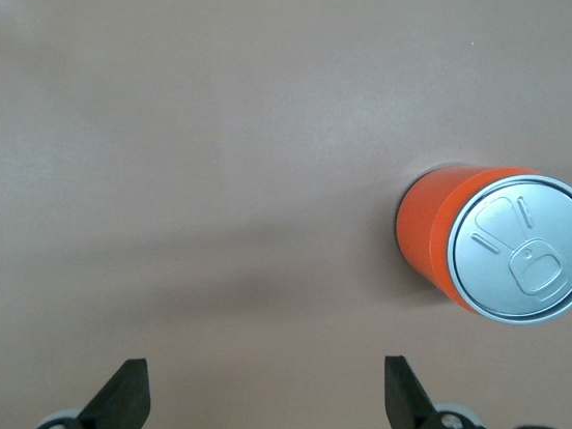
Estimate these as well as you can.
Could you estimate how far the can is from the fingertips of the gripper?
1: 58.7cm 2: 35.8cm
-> 2: 35.8cm
